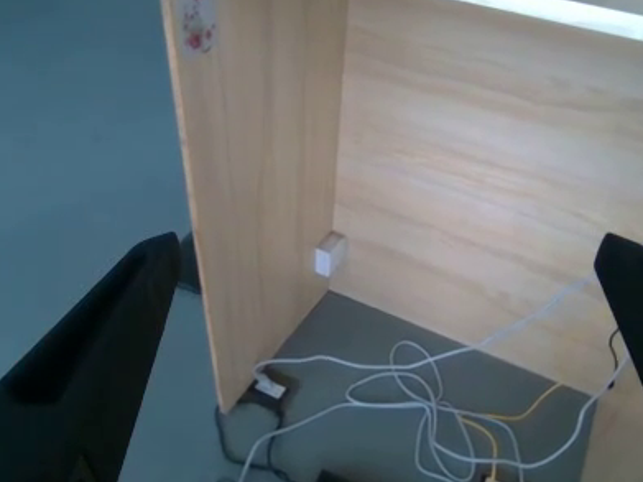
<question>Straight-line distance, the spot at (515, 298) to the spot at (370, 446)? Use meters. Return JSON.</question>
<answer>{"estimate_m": 0.458}</answer>
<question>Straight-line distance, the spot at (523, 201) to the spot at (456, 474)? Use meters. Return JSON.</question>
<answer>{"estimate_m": 0.579}</answer>
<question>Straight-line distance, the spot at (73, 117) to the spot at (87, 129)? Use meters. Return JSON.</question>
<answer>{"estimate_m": 0.102}</answer>
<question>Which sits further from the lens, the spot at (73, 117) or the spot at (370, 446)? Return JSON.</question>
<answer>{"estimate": "spot at (73, 117)"}</answer>
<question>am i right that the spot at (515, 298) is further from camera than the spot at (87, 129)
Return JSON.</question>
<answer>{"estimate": false}</answer>
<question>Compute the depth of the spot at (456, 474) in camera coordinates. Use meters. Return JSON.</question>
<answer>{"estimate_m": 1.091}</answer>
